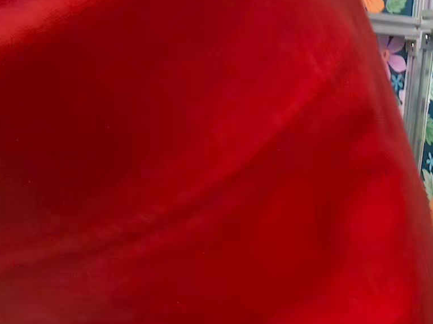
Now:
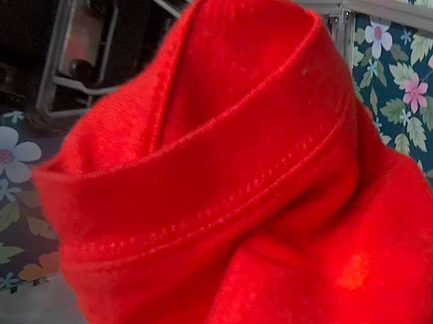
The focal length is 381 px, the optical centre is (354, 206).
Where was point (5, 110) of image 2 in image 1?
moved
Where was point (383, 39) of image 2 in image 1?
out of view
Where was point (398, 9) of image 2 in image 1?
out of view
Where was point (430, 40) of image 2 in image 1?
out of view
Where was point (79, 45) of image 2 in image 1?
out of view
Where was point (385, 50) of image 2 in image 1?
out of view
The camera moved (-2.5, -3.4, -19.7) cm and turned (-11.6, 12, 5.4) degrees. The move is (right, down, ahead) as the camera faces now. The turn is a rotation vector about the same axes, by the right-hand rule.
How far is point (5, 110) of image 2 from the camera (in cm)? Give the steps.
In image 1: it moved, so can't triangulate
Depth ≈ 14.6 cm
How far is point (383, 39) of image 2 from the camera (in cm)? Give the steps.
In image 1: out of view, so can't triangulate
Depth ≈ 77.7 cm
